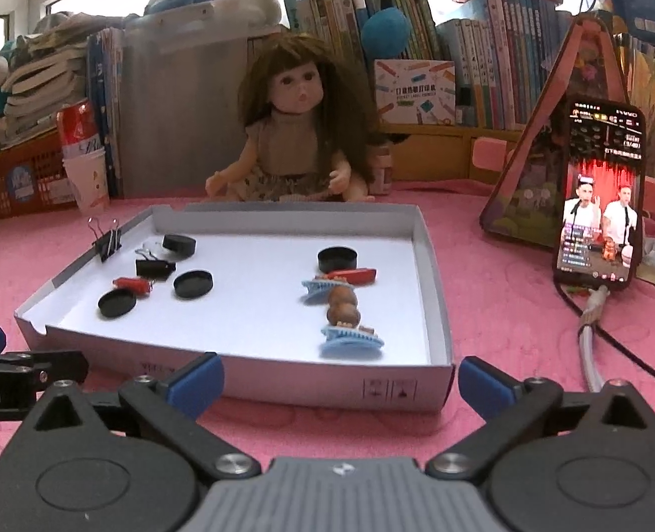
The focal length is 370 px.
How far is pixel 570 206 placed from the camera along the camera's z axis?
0.901ft

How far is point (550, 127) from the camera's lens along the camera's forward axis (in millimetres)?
292

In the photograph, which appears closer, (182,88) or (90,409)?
(90,409)

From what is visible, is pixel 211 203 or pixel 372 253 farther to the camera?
pixel 211 203

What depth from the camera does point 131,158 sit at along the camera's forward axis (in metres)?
0.536

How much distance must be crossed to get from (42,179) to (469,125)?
2.490 ft

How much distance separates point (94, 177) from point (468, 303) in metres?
0.554

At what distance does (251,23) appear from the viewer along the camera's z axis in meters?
0.472

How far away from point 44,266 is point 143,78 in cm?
34.0

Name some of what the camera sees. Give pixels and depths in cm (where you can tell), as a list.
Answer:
- doll (294, 133): 44.6 cm
- tray (429, 269)
- phone (599, 198): 25.8 cm

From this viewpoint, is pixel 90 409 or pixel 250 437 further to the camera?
pixel 250 437

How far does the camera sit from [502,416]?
69 mm

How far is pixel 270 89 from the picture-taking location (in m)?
0.415

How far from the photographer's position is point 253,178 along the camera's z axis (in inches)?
19.05

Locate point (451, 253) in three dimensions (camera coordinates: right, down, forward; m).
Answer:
(0.119, -0.012, 0.345)

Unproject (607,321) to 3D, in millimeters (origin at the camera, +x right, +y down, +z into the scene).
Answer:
(222, 44, 233)

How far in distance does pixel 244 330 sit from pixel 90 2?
0.921 m

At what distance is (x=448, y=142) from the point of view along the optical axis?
0.504 metres
